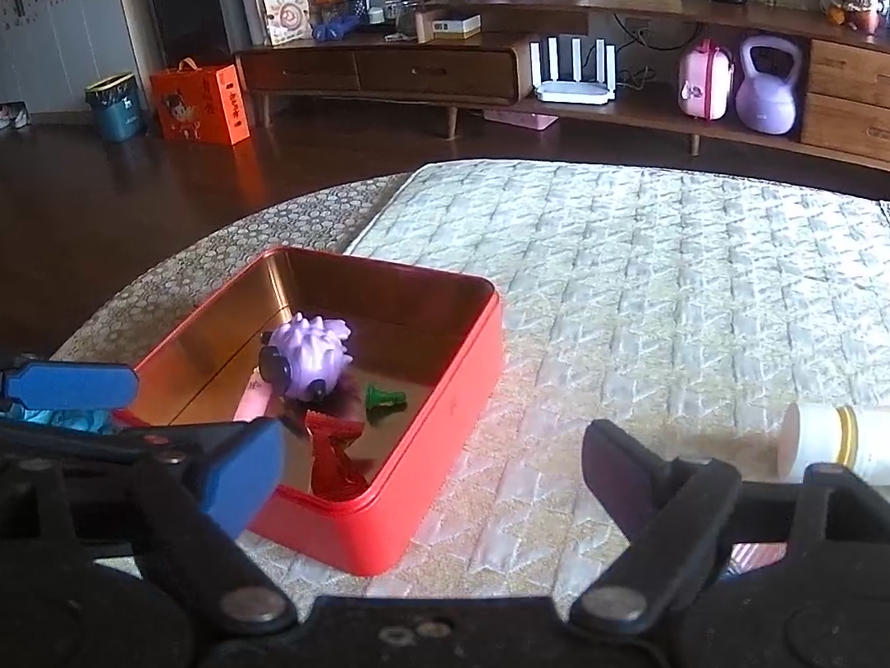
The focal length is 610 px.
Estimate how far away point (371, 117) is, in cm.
227.0
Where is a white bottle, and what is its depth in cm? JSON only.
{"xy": [888, 445], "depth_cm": 25.0}
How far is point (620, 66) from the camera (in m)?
1.831
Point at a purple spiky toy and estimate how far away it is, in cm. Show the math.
Pixel: (305, 357)
Edges: (261, 349), (346, 365)
Span in pixels = √((346 - 261)² + (365 - 349)²) = 86 px
Physical span ≈ 5.4 cm
Distance = focal length · physical span / span in pixels = 610 · 5.4 / 86 = 38.3 cm
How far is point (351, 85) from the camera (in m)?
2.038
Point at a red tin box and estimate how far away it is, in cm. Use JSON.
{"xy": [428, 331], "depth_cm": 42.6}
